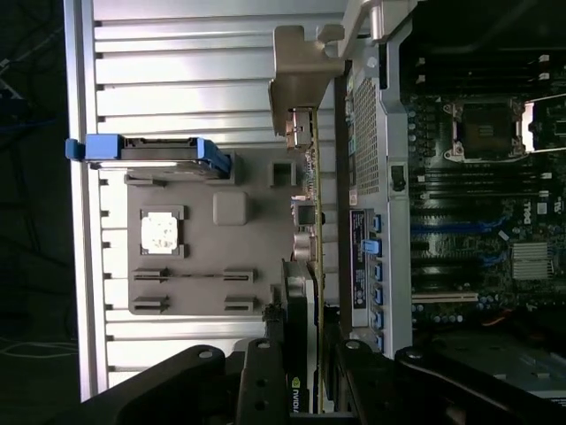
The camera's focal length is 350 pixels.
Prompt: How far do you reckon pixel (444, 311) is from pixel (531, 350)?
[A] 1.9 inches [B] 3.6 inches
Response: B

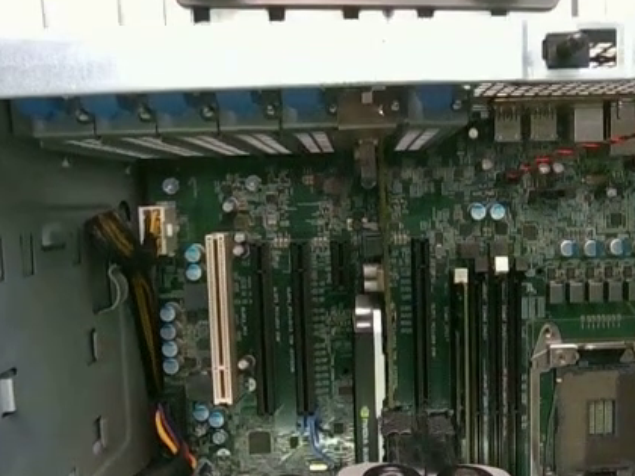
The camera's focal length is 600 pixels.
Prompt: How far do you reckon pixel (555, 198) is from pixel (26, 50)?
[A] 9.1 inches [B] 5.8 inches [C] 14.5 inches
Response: A

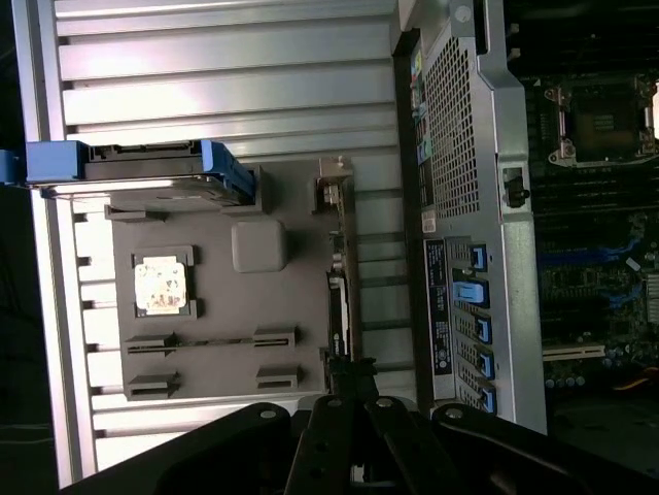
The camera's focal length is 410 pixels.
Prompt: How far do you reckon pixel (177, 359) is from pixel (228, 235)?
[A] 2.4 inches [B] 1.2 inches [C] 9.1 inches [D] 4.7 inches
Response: D

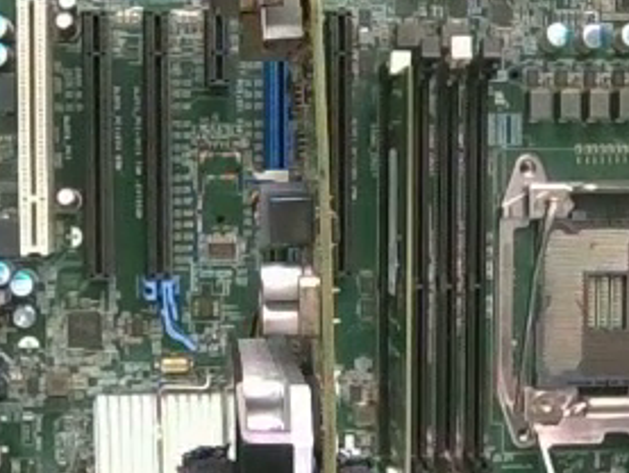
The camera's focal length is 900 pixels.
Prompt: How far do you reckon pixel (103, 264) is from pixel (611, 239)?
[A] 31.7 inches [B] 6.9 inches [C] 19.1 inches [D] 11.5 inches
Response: B

